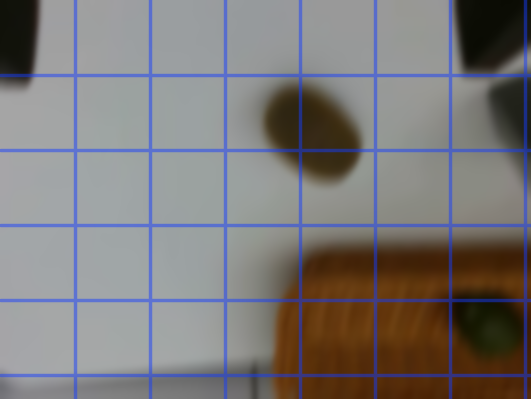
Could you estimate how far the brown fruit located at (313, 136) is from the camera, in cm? Around 42.5 centimetres.
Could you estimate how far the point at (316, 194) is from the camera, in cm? It's roughly 51.8 centimetres from the lens.
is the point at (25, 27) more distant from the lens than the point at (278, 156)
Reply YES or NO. NO
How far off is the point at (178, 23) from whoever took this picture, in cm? I'd estimate 40.2 centimetres.
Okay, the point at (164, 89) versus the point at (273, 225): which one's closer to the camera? The nearer one is the point at (164, 89).
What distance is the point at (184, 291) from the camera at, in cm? The depth is 59.8 centimetres.
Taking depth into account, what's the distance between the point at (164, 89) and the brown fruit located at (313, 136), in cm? Just about 11.3 centimetres.
